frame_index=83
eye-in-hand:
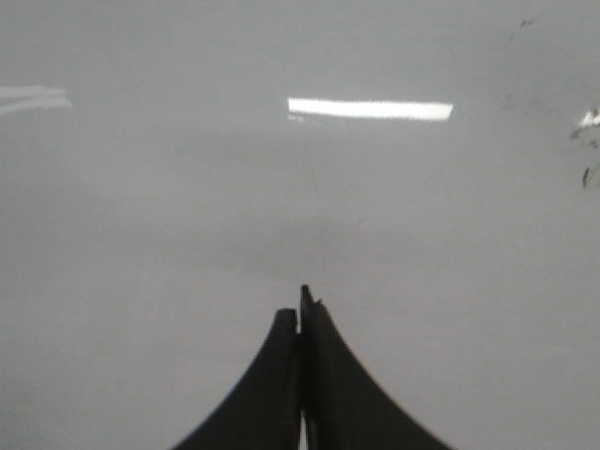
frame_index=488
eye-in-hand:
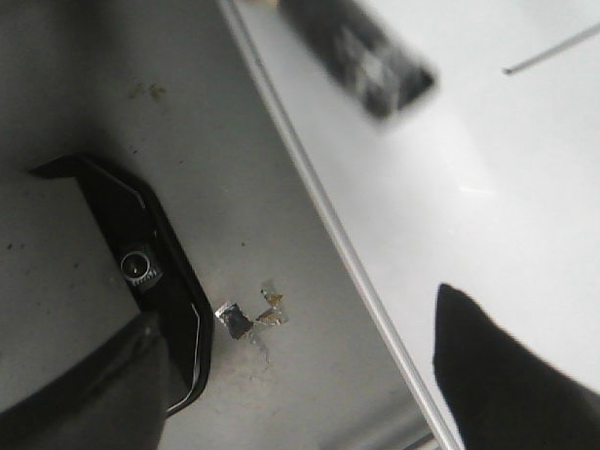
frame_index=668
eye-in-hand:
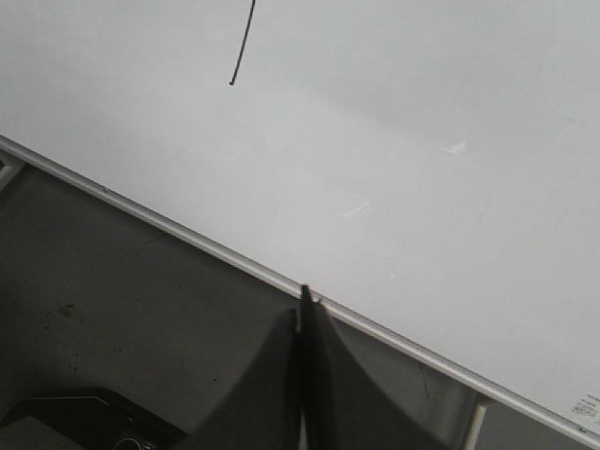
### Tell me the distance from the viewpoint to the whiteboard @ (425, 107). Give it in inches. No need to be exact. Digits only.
14

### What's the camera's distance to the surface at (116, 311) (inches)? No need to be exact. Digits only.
47

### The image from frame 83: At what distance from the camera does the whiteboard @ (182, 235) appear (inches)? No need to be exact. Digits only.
15

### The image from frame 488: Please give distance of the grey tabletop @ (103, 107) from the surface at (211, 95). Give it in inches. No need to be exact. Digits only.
9

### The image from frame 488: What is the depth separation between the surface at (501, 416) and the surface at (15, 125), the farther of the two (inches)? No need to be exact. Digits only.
38

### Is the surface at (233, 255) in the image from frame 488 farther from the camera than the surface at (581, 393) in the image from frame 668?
Yes.

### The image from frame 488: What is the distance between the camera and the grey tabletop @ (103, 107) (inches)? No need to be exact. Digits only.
42

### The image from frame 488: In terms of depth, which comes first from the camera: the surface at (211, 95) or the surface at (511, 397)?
surface at (511, 397)

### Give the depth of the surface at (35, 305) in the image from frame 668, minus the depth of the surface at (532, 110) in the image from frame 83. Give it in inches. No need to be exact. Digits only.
34

